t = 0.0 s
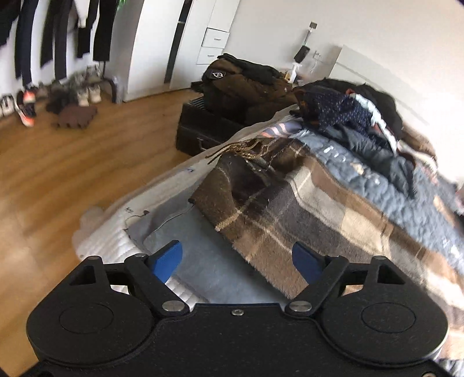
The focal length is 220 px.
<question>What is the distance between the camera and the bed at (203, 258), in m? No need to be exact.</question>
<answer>0.23</answer>
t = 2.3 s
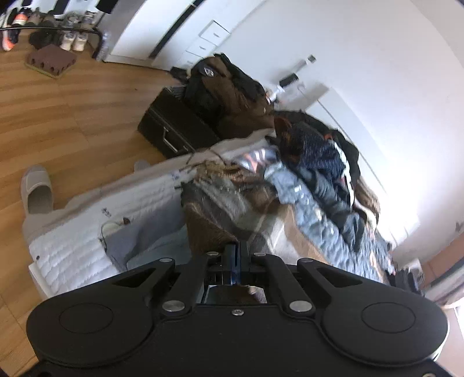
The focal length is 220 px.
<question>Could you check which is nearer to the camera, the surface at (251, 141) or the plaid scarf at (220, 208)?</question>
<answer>plaid scarf at (220, 208)</answer>
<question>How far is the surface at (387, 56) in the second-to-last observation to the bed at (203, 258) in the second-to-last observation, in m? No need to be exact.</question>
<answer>2.10</answer>
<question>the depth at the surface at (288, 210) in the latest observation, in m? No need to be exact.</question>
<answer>0.40</answer>
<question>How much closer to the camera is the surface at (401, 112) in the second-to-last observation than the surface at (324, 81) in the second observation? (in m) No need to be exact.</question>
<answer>0.35</answer>
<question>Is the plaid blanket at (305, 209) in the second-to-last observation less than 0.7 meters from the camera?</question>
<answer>yes</answer>
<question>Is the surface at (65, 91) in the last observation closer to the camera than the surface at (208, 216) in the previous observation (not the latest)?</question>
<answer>no</answer>
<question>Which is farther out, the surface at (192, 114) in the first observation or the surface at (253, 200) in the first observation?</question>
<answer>surface at (192, 114) in the first observation</answer>
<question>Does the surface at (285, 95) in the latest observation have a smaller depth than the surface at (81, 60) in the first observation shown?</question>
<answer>no</answer>
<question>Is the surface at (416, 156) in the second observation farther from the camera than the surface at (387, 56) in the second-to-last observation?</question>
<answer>yes</answer>
